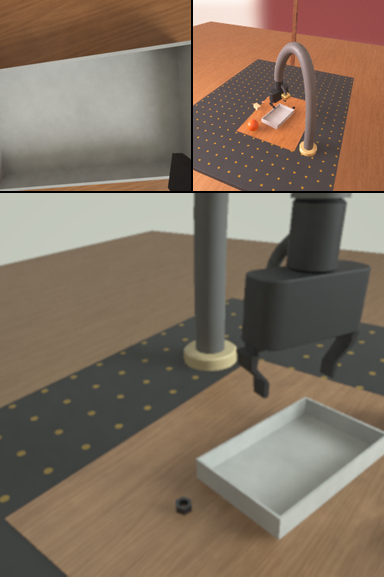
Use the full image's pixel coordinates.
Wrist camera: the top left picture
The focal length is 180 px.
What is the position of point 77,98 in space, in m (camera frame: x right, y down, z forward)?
(-0.018, 0.003, 0.179)

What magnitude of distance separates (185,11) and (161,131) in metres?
0.112

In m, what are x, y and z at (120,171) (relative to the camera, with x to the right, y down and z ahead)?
(0.024, 0.075, 0.184)

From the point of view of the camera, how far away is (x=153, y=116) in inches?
7.30

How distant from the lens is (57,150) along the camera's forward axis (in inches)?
7.45

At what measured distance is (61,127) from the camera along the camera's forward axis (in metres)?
0.185

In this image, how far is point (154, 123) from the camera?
7.36 inches

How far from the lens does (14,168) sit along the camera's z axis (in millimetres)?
192

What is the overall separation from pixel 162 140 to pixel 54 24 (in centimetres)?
15.3

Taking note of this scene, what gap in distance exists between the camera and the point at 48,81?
0.574 ft

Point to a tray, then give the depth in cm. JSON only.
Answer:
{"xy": [88, 118], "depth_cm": 18.4}

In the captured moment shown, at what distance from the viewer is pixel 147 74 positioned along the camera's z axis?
0.177m

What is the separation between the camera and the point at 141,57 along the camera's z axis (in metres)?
0.174
